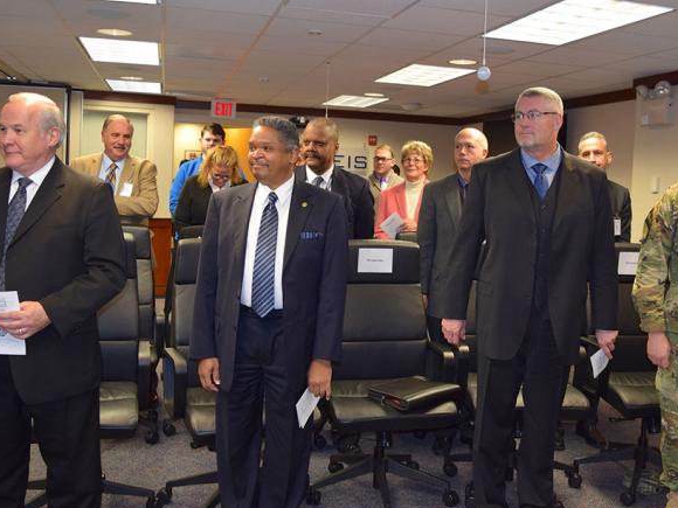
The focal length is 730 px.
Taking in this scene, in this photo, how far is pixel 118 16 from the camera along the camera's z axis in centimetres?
586

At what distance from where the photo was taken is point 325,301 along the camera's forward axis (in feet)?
8.39

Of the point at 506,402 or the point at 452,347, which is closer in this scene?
the point at 506,402

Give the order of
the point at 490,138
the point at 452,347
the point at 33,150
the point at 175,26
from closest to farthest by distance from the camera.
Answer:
1. the point at 33,150
2. the point at 452,347
3. the point at 175,26
4. the point at 490,138

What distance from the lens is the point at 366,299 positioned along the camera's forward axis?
3500mm

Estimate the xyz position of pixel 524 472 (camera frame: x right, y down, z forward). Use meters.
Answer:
(0.71, 0.84, 2.78)

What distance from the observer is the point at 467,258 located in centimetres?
277

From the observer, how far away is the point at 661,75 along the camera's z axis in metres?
7.36

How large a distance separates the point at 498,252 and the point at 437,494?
1.21 m

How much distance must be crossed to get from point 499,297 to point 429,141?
34.7ft

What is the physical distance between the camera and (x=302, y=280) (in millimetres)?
2524

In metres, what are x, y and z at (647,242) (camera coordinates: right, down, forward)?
(1.25, -0.05, 2.92)

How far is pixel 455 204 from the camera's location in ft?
12.3

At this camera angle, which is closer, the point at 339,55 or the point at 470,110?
the point at 339,55

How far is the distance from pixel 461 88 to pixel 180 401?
698 centimetres

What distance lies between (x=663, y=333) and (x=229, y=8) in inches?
155

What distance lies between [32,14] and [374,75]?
3657 mm

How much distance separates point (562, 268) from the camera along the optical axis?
2622 millimetres

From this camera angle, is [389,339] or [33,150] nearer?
[33,150]

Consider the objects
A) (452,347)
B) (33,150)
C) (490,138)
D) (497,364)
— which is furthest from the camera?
(490,138)

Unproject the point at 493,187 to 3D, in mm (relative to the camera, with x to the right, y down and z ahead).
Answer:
(581, -250, 2718)

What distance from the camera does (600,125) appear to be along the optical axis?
9.20 metres

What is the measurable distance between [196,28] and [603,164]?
355 cm
